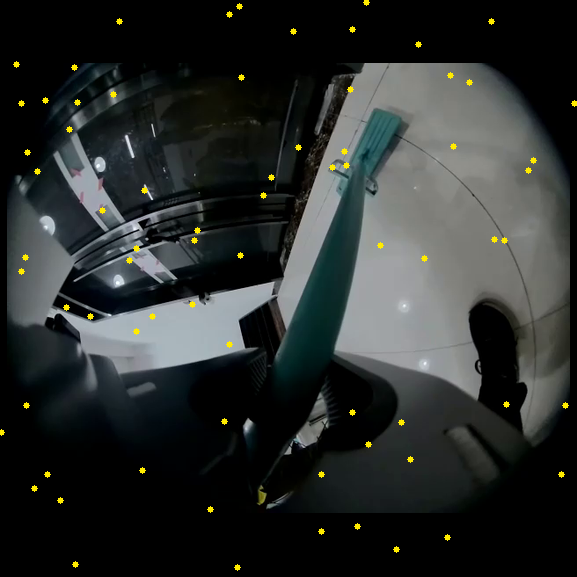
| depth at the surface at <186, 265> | 1.098 m. |
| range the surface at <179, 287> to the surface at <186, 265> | 0.394 m. |
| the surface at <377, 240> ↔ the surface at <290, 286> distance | 1.074 m. |
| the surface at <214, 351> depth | 2.404 m. |
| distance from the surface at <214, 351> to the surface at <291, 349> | 3.109 m. |
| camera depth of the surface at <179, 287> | 1.284 m. |
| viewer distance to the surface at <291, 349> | 0.089 m. |
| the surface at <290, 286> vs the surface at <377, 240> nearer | The surface at <377, 240>. |
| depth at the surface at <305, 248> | 0.902 m. |
